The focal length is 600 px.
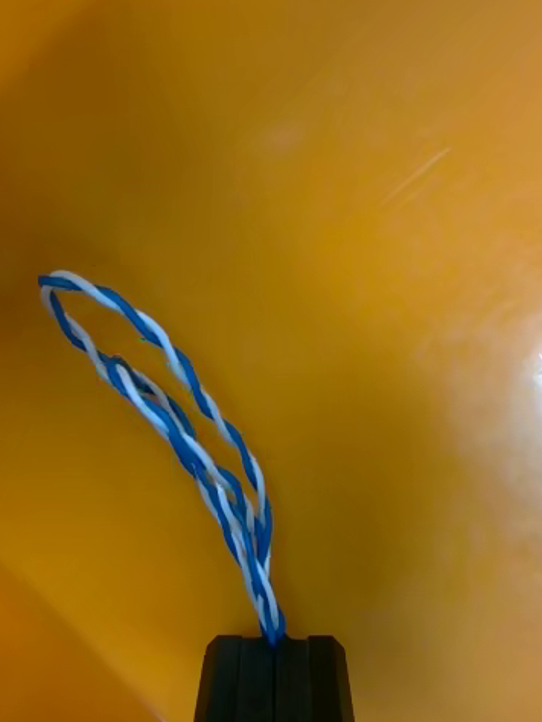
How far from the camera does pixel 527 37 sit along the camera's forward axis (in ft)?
0.258

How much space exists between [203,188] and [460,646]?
0.290 ft

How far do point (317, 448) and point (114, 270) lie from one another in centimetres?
4.2

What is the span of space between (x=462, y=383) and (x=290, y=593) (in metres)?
0.047

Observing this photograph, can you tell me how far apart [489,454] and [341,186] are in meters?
0.047

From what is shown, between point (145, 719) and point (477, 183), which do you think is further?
point (145, 719)

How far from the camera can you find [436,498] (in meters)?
0.097

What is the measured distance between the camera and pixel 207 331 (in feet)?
0.302

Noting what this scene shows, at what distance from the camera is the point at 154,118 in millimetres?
84

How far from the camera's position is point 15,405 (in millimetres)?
97

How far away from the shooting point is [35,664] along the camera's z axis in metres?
0.104

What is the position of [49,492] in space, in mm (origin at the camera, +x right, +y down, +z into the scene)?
(-37, 22, 101)

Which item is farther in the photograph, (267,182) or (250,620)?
(250,620)

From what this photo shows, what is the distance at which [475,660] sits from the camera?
0.344 ft

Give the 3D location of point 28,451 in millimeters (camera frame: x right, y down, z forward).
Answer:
(-40, 15, 99)

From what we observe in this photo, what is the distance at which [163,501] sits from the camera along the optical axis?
0.100 meters

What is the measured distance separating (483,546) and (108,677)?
71 mm

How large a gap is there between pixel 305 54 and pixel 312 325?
0.123 ft

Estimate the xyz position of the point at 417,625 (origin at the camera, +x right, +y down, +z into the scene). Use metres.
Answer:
(0.026, 0.046, 0.104)

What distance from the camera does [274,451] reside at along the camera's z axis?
0.317 feet
